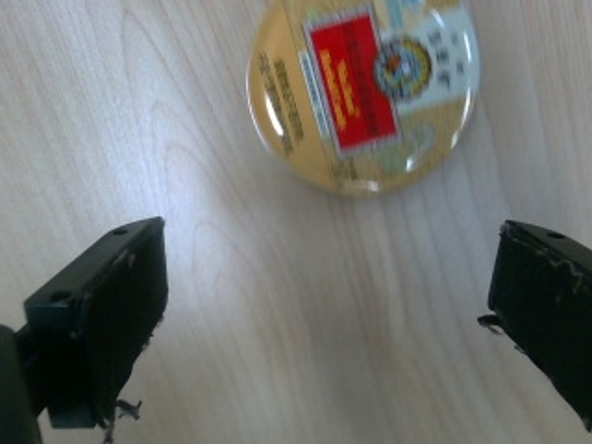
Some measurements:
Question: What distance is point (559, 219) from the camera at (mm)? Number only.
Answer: 157

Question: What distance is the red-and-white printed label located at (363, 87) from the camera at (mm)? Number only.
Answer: 119

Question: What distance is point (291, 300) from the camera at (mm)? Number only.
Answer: 158

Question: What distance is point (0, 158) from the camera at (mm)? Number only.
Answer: 140

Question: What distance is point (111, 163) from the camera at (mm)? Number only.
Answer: 143

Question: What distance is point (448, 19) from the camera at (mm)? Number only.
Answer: 116

